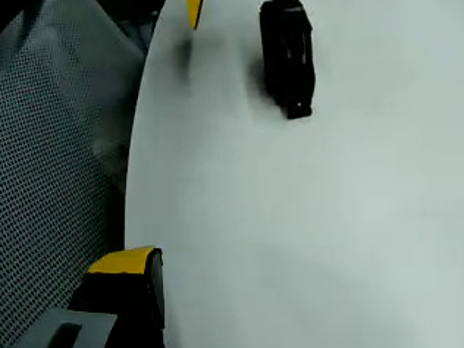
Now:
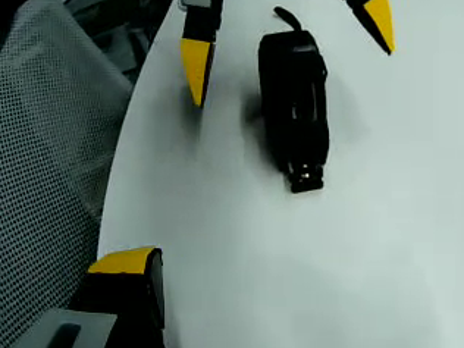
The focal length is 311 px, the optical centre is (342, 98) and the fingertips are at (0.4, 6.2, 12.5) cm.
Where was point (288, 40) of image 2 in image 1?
[281, 4]
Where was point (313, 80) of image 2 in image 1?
[303, 29]
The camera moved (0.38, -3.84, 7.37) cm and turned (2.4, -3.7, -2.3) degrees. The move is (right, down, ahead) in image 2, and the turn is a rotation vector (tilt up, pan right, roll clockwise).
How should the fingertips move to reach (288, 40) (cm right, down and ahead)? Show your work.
In image 1: (281, 4)
Lens distortion: too large to triangulate
Depth by eye ≈ 21.8 cm
Right of the camera ≈ -3.9 cm
Down from the camera ≈ -4.2 cm
Offset = (right, down, depth) - fingertips = (-3.9, -4.2, 21.8) - (0.4, 6.2, 12.5) = (-4.3, -10.4, 9.3) cm
Between the fingers? no
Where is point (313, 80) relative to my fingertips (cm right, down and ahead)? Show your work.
In image 1: (303, 29)
Lens distortion: small
With the camera's turn undone = (303, 29) rotated by (-2.4, 3.7, 2.3) degrees = (326, 42)
Parallax in y = 42 - 80 = -38 px
Pixels from centre = 42 - 98 = -56 px
Depth = (focal length × move down - pixels from centre × move ahead) / parallax = (311 × (-3.84) - (-56) × 7.37) / (-38) = (-1194.24 - (-412.72)) / (-38) = -781.52 / (-38) = 20.6 cm
Right of the camera = (x - centre x) × depth / focal length = (313 - 342) × 20.6 / 311 = -1.9 cm
Down from the camera = (y - centre y) × depth / focal length = (80 - 98) × 20.6 / 311 = -1.2 cm
Offset = (right, down, depth) - fingertips = (-1.9, -1.2, 20.6) - (0.4, 6.2, 12.5) = (-2.3, -7.4, 8.1) cm
Between the fingers? no
